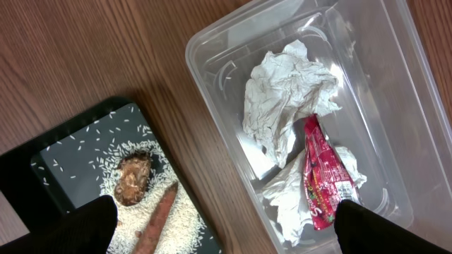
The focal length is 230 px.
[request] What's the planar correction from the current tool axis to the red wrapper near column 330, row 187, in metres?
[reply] right: 0.123 m / down: 0.111 m
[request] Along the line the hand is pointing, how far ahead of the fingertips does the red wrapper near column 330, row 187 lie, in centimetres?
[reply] 14.2 cm
